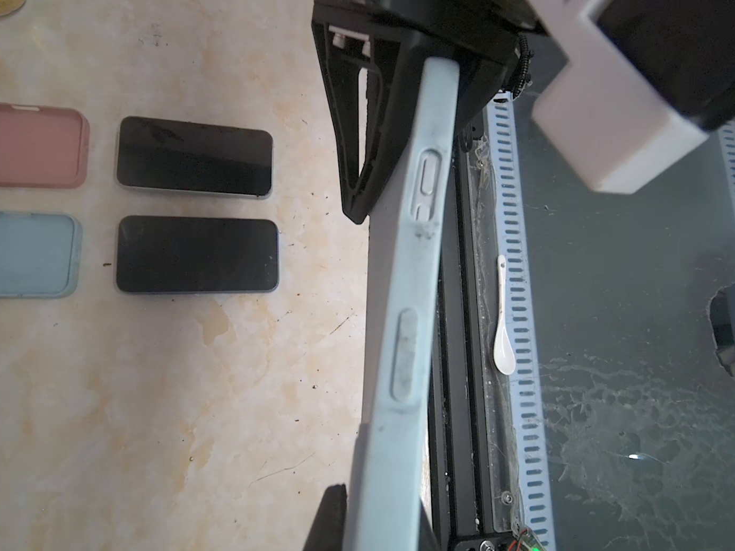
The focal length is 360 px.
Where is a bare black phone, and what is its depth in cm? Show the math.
Position in the image: (179, 255)
Edge pixels: (197, 217), (197, 292)
Apparent span = 292 - 217 = 75 px
Physical span: about 7.0 cm
Distance from the camera = focal length * physical span / apparent span = 360 * 7.0 / 75 = 33.6 cm
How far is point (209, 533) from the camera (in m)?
0.317
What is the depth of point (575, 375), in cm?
41.1
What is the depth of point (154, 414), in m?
0.325
